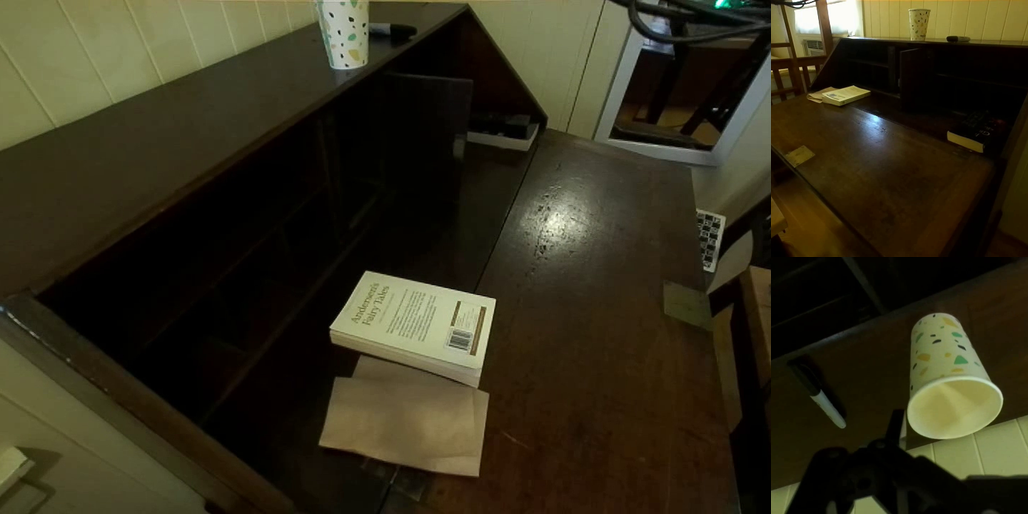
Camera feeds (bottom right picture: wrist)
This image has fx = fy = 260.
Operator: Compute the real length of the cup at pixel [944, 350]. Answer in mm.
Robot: 120 mm
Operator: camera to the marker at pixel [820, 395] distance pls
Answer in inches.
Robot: 12.9 in
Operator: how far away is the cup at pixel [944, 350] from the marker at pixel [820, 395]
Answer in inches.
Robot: 7.3 in
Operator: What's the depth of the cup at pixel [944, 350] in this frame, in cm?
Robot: 22.7 cm
